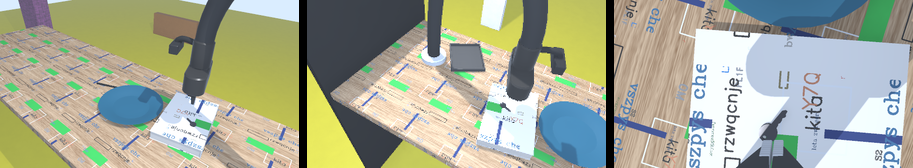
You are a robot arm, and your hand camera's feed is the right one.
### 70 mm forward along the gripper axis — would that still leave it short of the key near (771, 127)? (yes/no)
No

